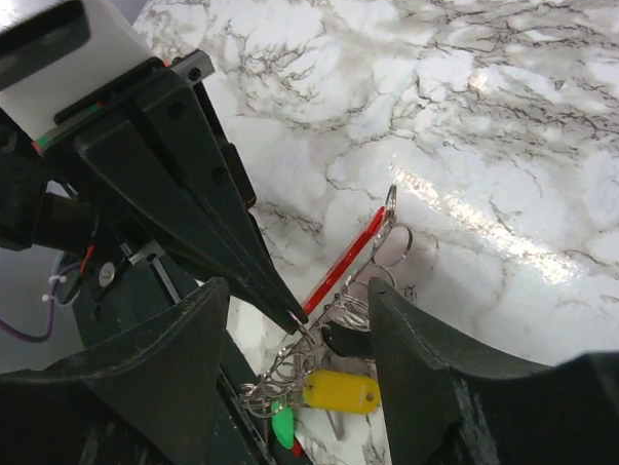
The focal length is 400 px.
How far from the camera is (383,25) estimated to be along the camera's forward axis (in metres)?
0.324

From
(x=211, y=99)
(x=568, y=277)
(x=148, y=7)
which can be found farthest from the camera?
(x=148, y=7)

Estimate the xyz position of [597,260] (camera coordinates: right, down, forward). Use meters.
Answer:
(0.144, 0.014, 0.198)

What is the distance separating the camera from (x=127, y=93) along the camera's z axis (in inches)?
6.21

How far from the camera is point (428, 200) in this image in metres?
0.260

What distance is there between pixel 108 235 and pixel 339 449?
0.358m

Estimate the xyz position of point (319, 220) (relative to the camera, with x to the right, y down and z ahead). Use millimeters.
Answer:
(8, -9, 307)

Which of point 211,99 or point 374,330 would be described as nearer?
point 374,330

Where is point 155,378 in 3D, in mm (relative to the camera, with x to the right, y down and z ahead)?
(-31, 29, 80)

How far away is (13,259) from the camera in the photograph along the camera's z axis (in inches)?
25.28

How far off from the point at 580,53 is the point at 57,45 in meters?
0.263

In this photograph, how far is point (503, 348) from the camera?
21.2 centimetres

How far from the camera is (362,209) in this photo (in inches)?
11.31

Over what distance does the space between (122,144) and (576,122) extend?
0.232 metres

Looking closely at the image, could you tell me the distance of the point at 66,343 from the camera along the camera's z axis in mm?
473

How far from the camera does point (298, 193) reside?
328 mm

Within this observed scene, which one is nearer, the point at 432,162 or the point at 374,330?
the point at 374,330

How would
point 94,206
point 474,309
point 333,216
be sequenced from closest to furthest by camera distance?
point 94,206 < point 474,309 < point 333,216

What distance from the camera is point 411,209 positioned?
10.43 inches

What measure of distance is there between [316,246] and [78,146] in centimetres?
18.3

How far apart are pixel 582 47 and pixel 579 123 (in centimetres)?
4.9

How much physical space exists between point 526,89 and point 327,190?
147mm
